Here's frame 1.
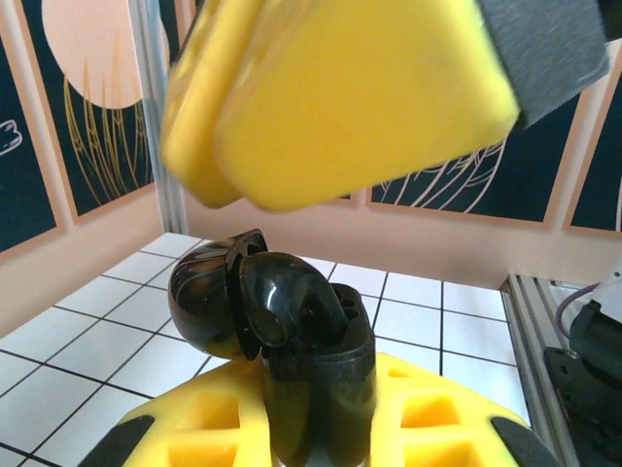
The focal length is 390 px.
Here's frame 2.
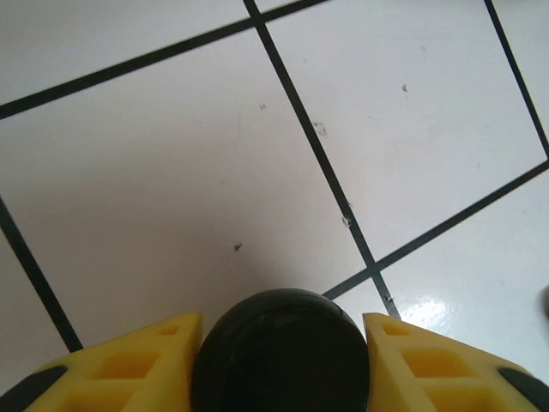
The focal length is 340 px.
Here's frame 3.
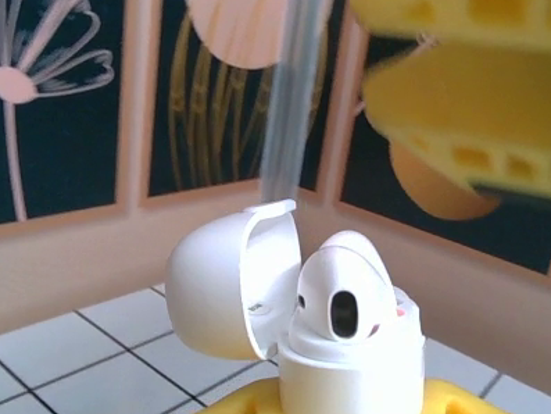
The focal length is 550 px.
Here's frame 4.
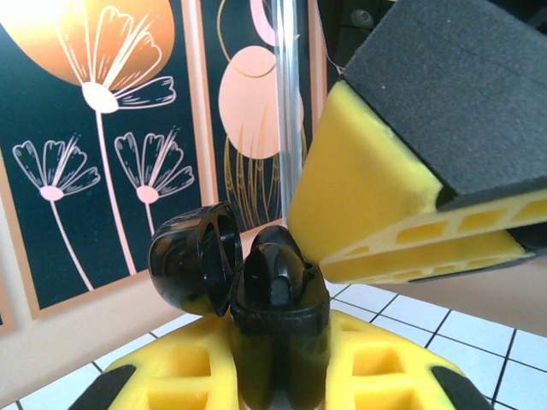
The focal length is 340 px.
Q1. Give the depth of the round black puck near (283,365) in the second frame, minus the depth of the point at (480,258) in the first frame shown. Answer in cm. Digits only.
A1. -65.8

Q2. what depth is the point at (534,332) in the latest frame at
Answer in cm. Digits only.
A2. 60.0

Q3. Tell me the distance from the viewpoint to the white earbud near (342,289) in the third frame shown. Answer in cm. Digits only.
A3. 7.2

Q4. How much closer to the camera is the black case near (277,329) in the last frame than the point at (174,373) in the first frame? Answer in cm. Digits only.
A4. 43.2

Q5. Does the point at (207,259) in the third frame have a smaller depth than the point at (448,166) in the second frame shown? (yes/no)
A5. Yes.

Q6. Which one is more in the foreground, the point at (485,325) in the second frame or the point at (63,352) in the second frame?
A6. point at (63,352) in the second frame

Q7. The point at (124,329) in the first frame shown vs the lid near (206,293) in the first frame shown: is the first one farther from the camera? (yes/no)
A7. Yes.

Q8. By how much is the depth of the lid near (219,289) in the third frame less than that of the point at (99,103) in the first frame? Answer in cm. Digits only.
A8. 59.5

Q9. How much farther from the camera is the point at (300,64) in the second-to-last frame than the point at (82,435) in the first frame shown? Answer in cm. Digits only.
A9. 38.4

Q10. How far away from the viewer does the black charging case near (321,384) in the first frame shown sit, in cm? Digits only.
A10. 6.4

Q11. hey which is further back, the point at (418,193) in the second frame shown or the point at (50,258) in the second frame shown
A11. point at (418,193) in the second frame shown

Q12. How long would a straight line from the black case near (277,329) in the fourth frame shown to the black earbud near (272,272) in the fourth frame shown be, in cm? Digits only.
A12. 1.1

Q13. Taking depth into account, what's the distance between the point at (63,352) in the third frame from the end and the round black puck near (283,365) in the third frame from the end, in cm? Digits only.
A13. 7.0

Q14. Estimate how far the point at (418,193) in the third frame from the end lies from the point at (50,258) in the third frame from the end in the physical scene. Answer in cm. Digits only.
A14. 13.1

